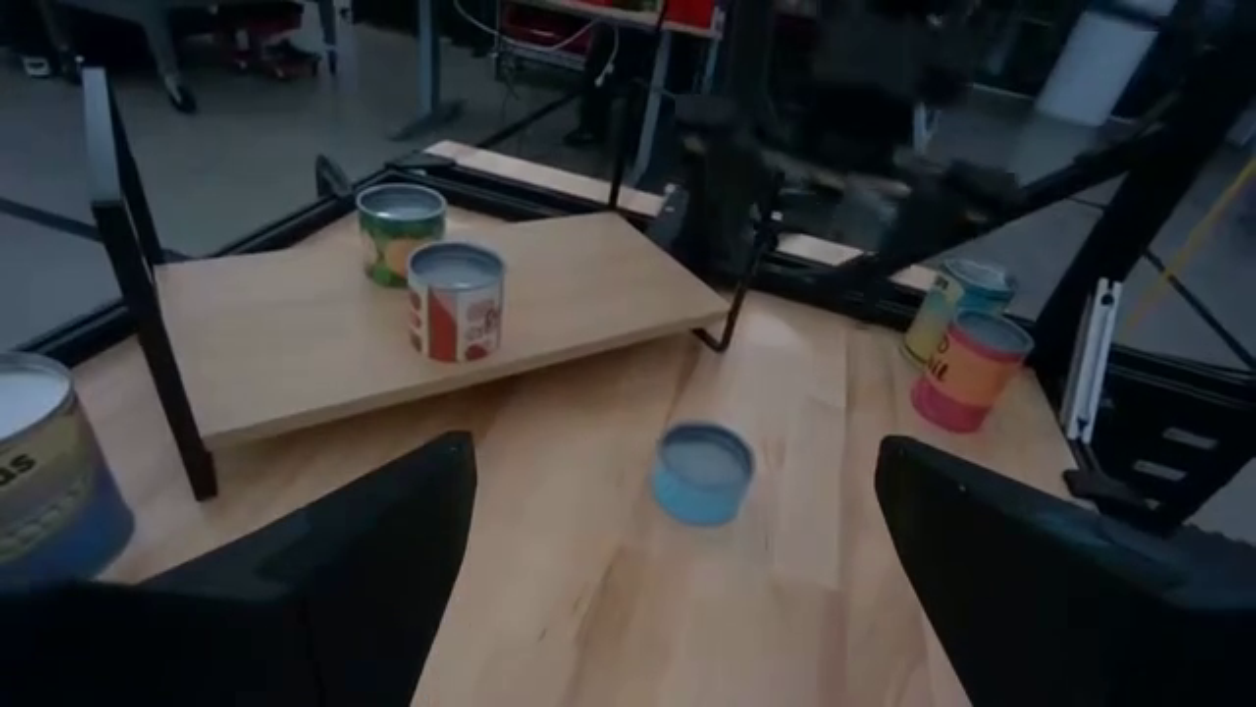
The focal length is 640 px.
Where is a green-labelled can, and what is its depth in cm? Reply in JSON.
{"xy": [399, 207], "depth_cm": 46.7}
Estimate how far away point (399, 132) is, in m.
3.23
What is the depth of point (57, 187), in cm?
224.3
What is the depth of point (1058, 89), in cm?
463.5
